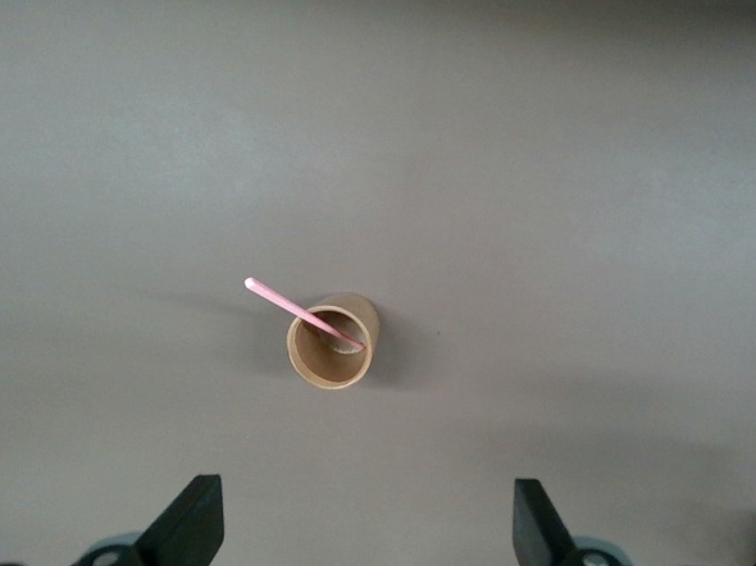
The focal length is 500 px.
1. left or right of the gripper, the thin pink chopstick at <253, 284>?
Left
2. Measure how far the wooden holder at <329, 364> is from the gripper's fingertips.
About 38.5 cm
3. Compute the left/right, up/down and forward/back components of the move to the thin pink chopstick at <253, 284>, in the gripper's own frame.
10.2 cm left, 5.3 cm up, 21.8 cm forward
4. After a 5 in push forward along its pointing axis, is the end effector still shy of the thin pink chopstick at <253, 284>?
Yes
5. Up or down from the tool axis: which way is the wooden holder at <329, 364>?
Down
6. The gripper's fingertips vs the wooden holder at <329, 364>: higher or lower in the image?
Lower
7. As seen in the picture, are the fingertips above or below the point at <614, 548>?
Above
